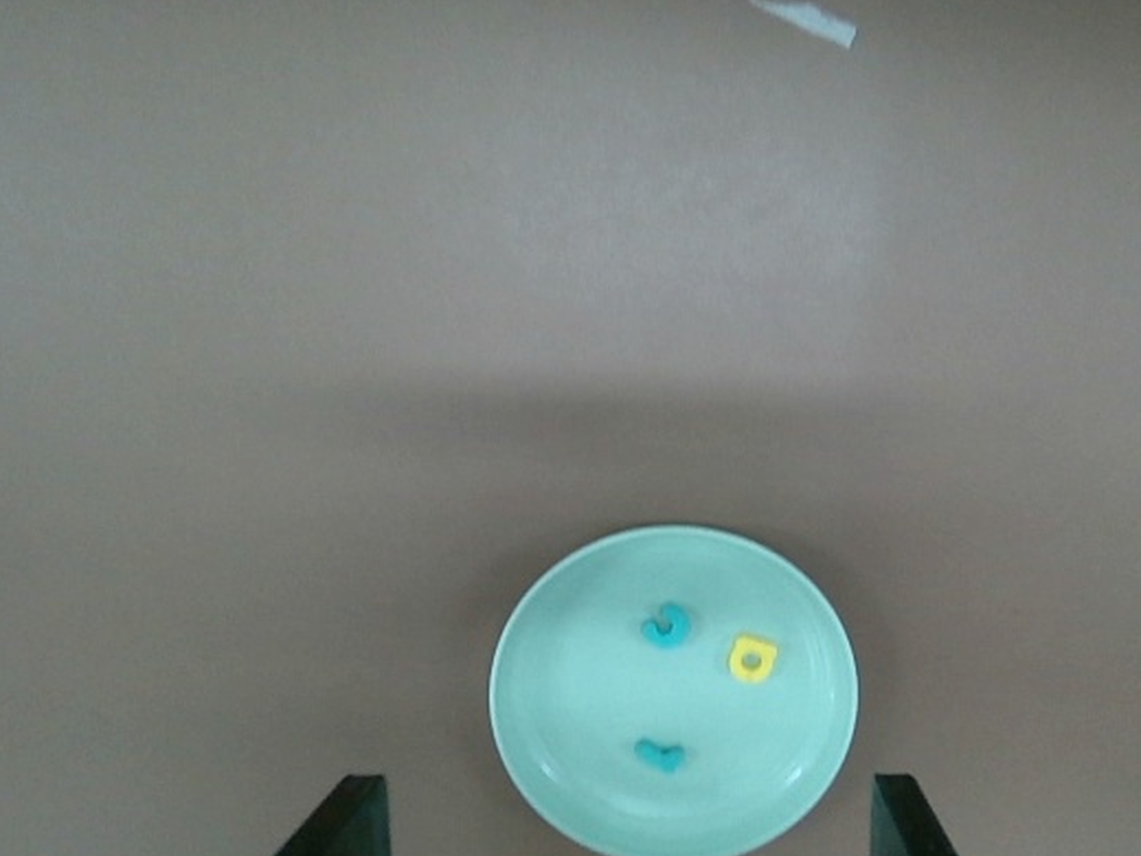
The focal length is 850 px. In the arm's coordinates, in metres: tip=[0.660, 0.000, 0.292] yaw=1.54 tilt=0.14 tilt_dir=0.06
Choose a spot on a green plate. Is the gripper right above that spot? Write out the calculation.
Green plate: pixel (674, 685)
Going straight down, the gripper lands at: (658, 464)
Offset right in the image ~ 0.007 m
Offset up in the image ~ -0.125 m
Image right, in the arm's axes = (cos(yaw), sin(yaw)) = (cos(1.54), sin(1.54)) = (0.031, 1.000)
Image up, in the arm's axes = (-sin(yaw), cos(yaw)) = (-1.000, 0.031)
Move = offset right * image right + offset up * image up = 0.007 * (0.031, 1.000) + (-0.125) * (-1.000, 0.031) = (0.125, 0.003) m
Goal = tip + move = (0.660, 0.000) + (0.125, 0.003) = (0.785, 0.003) m
Distance to move = sqrt(0.125**2 + 0.003**2) = 0.125 m
Lined up (within 0.02 m)? 0.125 >= 0.02, so no
